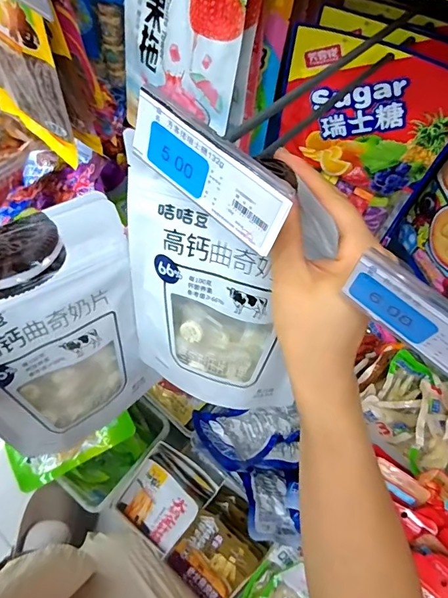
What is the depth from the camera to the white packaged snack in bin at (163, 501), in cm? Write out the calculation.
Edge pixels: (132, 481), (185, 532)
True size across the view ≈ 10.3 cm
Size in pixels = √((185 − 132)² + (532 − 481)²) = 74 px
Focal length ≈ 430 px
Distance = focal length × true size / size in pixels = 430 × 10.3 / 74 = 59.9 cm
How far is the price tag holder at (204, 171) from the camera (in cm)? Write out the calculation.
Edge pixels: (136, 121), (282, 225)
True size across the view ≈ 9.7 cm
Size in pixels = √((282 − 136)² + (225 − 121)²) = 179 px
Distance = focal length × true size / size in pixels = 430 × 9.7 / 179 = 23.3 cm
